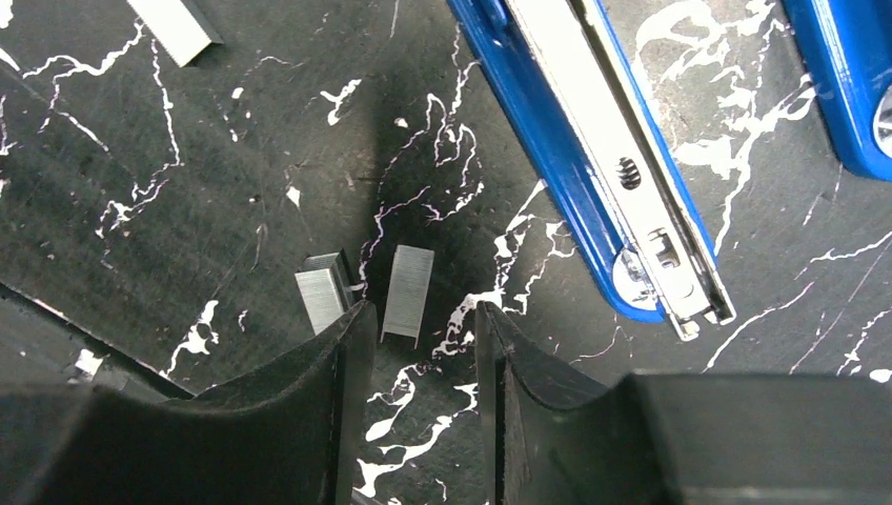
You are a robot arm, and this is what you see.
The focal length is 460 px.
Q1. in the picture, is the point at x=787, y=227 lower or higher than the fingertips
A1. higher

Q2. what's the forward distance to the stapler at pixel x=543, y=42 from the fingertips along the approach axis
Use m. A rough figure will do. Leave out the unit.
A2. 0.02

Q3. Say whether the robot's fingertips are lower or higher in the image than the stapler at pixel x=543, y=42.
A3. lower

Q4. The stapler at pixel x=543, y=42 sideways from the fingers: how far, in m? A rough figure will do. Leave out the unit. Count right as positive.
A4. 0.03

